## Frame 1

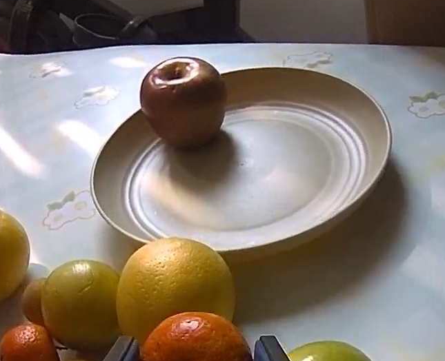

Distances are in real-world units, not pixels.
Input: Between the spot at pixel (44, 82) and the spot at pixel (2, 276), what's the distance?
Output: approximately 332 millimetres
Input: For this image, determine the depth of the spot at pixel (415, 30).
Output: approximately 483 millimetres
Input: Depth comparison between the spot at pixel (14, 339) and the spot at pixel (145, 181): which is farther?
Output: the spot at pixel (145, 181)
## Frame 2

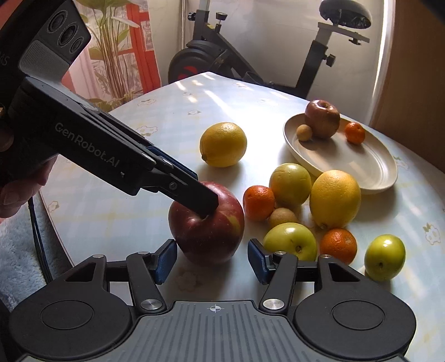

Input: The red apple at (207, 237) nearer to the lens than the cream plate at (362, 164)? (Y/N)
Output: Y
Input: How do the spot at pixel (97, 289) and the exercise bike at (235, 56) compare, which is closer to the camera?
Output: the spot at pixel (97, 289)
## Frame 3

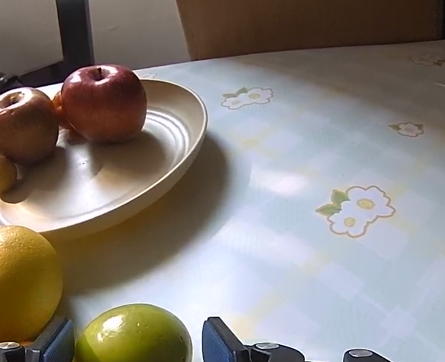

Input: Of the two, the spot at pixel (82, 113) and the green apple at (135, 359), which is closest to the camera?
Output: the green apple at (135, 359)
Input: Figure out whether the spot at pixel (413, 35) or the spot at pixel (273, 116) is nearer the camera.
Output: the spot at pixel (273, 116)
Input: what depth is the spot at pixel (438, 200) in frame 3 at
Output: approximately 238 millimetres
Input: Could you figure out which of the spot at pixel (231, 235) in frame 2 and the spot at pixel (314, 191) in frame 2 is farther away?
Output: the spot at pixel (314, 191) in frame 2
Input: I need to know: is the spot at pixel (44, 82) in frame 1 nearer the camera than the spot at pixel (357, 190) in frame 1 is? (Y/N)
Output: N
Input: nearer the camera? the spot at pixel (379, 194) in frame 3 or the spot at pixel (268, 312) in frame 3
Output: the spot at pixel (268, 312) in frame 3
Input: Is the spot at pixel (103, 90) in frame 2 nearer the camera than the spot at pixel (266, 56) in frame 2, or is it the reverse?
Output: the spot at pixel (103, 90) in frame 2
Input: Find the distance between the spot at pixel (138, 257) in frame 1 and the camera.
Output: approximately 237 millimetres
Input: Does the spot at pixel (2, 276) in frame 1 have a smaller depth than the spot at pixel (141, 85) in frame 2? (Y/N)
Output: Y
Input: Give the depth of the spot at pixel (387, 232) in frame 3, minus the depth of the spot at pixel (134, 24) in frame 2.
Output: -371 millimetres
